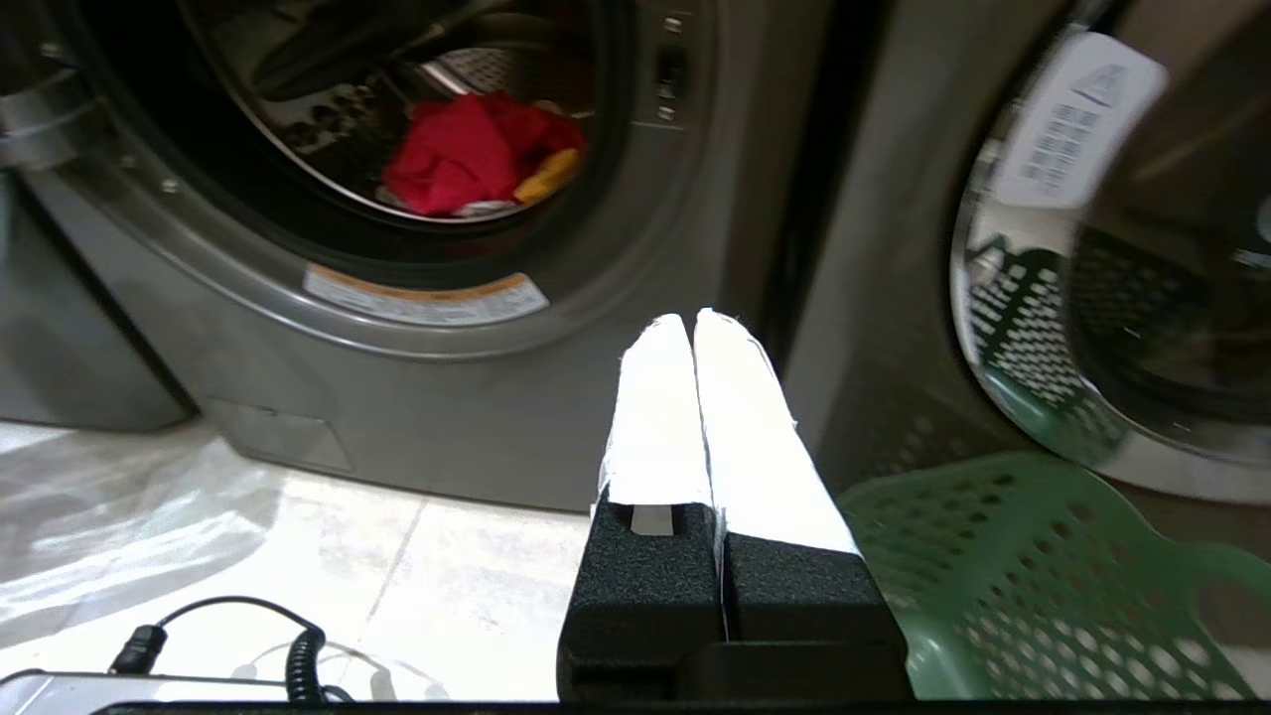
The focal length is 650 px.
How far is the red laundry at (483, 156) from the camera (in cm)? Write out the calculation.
Physical span: about 10.1 cm
Endpoints: (473, 95), (491, 200)
Apparent span = sqrt((491 - 473)^2 + (200 - 95)^2) = 107 px
Distance from the camera = focal length * physical span / apparent span = 650 * 10.1 / 107 = 61.4 cm
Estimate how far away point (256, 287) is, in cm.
60.7
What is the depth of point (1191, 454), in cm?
48.6
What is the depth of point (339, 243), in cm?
60.0
